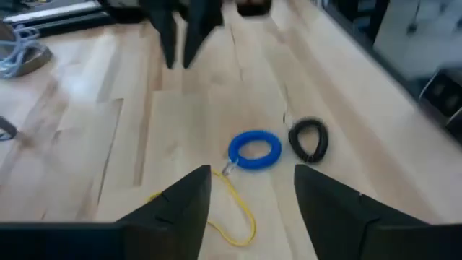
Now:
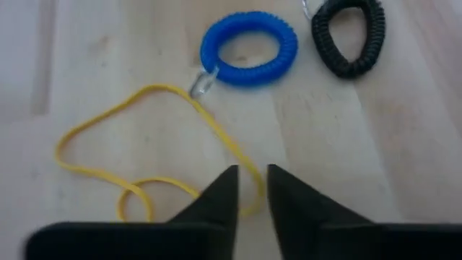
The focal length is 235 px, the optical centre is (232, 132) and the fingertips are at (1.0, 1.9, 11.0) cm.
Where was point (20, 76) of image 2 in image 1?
[127, 165]
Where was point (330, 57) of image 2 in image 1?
[300, 152]
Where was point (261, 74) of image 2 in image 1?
[262, 162]
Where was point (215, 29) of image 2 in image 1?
[237, 138]
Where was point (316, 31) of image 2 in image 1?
[290, 139]
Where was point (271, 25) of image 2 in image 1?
[266, 136]
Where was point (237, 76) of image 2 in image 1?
[249, 164]
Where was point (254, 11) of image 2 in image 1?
[258, 129]
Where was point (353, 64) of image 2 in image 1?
[312, 156]
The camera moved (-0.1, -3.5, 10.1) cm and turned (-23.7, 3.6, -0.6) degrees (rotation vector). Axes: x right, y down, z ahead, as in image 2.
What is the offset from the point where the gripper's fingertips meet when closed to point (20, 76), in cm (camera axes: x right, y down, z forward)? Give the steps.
Match in image 1: (127, 165)
Lens distortion: small
With the camera's turn undone = (127, 165) rotated by (23.7, -3.6, 0.6) degrees = (105, 64)
Shift in x = 105 − 20 = 85 px
Pixels from centre = 105 − 232 = -127 px
Depth = (focal length × move right − pixels from centre × move ahead) ÷ shift = (235 × (-0.1) − (-127) × 10.1) ÷ 85 = (-23.5 − (-1282.7)) ÷ 85 = 1259.2 ÷ 85 = 14.8 cm
Right of the camera ≈ -13.6 cm
Down from the camera ≈ -3.6 cm
Offset = (right, down, depth) − fingertips = (-13.6, -3.6, 14.8) − (1.0, 1.9, 11.0) = (-14.6, -5.5, 3.8) cm
Is that point where the fingertips would close? no
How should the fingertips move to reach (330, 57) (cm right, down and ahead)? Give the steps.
Match in image 1: (300, 152)
Lens distortion: small
With the camera's turn undone = (300, 152) rotated by (23.7, -3.6, 0.6) degrees = (287, 53)
Shift in x = 287 − 330 = -43 px
Pixels from centre = 287 − 232 = 55 px
Depth = (focal length × move right − pixels from centre × move ahead) ÷ shift = (235 × (-0.1) − 55 × 10.1) ÷ (-43) = (-23.5 − 555.5) ÷ (-43) = -579 ÷ (-43) = 13.5 cm
Right of the camera = (x − centre x) × depth ÷ focal length = (330 − 232) × 13.5 ÷ 235 = 5.6 cm
Down from the camera = (y − centre y) × depth ÷ focal length = (57 − 132) × 13.5 ÷ 235 = -4.3 cm
Offset = (right, down, depth) − fingertips = (5.6, -4.3, 13.5) − (1.0, 1.9, 11.0) = (4.6, -6.2, 2.5) cm
Is that point where the fingertips would close? no
